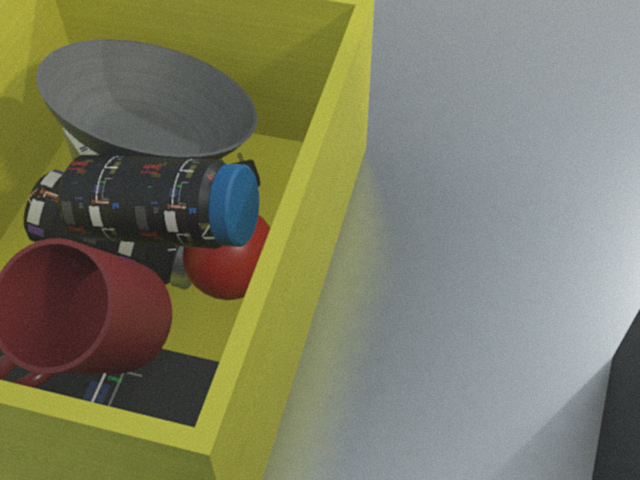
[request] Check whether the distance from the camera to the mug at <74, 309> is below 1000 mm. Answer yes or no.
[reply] Yes
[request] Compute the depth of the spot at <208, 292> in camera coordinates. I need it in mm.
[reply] 597
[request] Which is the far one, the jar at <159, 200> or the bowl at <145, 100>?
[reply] bowl
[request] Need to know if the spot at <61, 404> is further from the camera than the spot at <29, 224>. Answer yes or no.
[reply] No
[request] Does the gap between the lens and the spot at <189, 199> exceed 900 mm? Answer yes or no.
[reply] No
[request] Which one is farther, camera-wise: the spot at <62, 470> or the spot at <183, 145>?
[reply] spot at <183, 145>
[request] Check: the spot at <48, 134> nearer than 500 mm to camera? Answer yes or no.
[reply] No
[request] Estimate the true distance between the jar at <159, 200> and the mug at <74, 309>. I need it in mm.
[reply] 91
